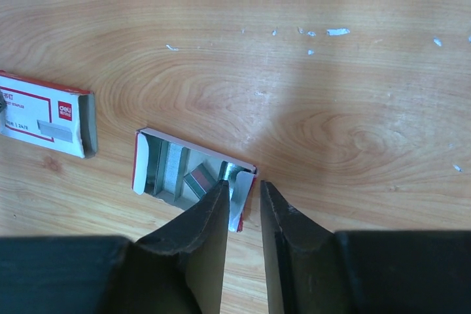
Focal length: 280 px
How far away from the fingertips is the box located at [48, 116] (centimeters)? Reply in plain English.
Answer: The separation between the fingertips and the box located at [48, 116] measures 12 cm.
